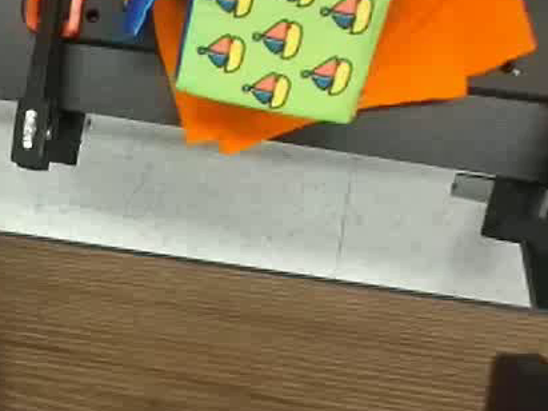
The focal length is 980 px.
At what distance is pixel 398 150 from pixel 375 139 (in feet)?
0.04

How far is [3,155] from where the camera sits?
1218mm

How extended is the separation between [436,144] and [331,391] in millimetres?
150

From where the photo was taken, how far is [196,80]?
465 millimetres

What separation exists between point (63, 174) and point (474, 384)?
0.76 meters

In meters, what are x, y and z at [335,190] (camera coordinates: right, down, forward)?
(0.069, -0.017, 1.236)

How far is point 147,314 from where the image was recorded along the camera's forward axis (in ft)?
1.86

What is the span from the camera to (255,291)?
1.863 ft

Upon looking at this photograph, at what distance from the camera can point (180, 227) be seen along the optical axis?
1.24 metres

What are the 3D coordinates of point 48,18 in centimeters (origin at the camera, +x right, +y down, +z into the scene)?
(-11.7, -9.8, 50.6)

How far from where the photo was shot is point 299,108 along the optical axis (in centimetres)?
46.3

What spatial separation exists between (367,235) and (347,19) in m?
0.80

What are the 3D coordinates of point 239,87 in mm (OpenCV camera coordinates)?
(-17, -54, 466)

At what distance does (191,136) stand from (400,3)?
11.7 centimetres

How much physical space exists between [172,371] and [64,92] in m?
0.17

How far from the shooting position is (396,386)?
575 millimetres

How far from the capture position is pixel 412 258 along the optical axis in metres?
1.25

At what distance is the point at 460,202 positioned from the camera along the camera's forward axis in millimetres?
1242
